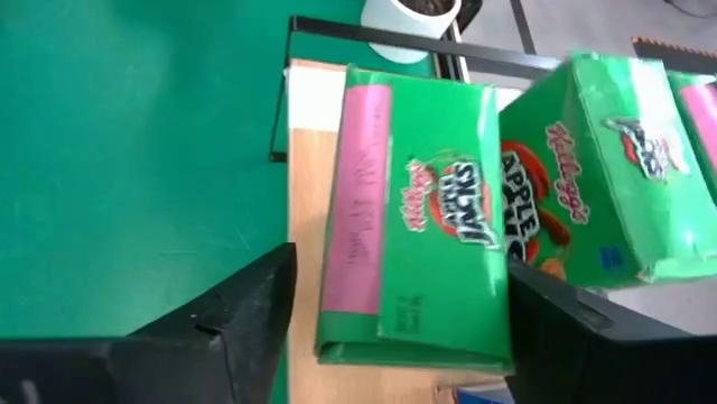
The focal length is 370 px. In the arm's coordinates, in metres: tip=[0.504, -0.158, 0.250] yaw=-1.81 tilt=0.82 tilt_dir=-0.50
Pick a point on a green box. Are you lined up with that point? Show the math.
Green box: pixel (409, 275)
Where the gripper would land, going straight down: (392, 263)
Gap right in the image ≈ -0.008 m, after correcting for the viewing angle (in raw pixels, the point is right of the landing spot)
Gap up in the image ≈ -0.010 m
Image right, in the arm's axes = (cos(yaw), sin(yaw)) = (cos(-1.81), sin(-1.81)) = (-0.237, -0.972)
Image up, in the arm's axes = (-sin(yaw), cos(yaw)) = (0.972, -0.237)
Move = gap right · image right + gap up · image up = -0.008 · (-0.237, -0.972) + (-0.010) · (0.972, -0.237) = (-0.008, 0.010) m
Goal = tip + move = (0.504, -0.158) + (-0.008, 0.010) = (0.496, -0.148) m
Length of the move = √((-0.008)² + 0.010²) = 0.013 m
Lined up (within 0.02 m)? 0.013 < 0.02, so yes
